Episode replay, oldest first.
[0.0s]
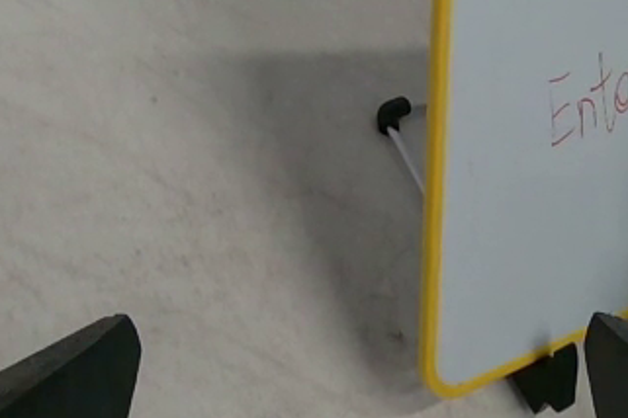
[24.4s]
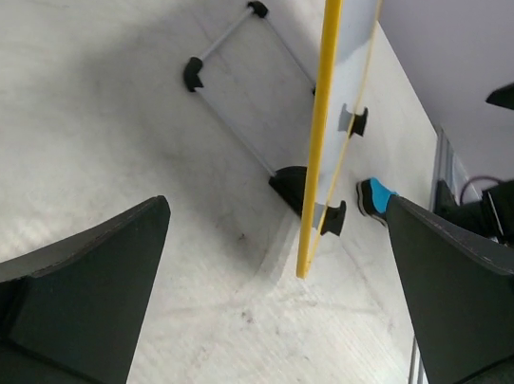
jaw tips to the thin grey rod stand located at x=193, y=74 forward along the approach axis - 12.5 centimeters
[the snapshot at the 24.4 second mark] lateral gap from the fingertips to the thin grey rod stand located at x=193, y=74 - left by 5.8 centimeters
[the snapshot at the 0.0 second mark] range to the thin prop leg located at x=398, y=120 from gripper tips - 26.0 centimeters
